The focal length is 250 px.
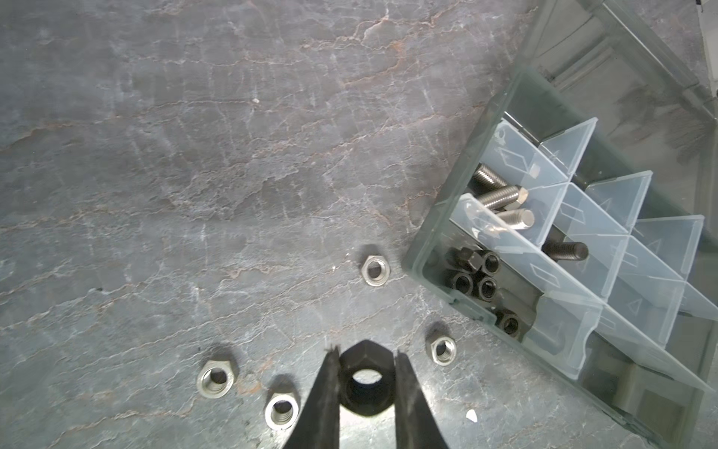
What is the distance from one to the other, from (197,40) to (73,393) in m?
0.26

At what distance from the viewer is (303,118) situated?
8.54 inches

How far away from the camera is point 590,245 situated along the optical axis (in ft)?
0.77

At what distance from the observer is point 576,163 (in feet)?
0.67

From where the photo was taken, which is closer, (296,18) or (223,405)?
(223,405)

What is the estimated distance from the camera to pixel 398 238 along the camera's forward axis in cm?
22.7

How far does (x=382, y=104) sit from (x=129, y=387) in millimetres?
284

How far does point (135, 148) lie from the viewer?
18.8cm

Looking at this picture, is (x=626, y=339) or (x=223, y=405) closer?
(x=223, y=405)

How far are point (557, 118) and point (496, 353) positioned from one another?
21.6 centimetres

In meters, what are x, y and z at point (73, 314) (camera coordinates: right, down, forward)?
(-0.203, 0.059, 0.172)

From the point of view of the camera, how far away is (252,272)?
199 millimetres

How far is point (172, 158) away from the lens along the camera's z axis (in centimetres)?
19.2

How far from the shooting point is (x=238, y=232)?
0.20m

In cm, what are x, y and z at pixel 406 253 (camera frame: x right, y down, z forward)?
(3.5, 2.7, 22.7)

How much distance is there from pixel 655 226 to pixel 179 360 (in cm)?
45.3

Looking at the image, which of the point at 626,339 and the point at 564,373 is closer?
the point at 564,373
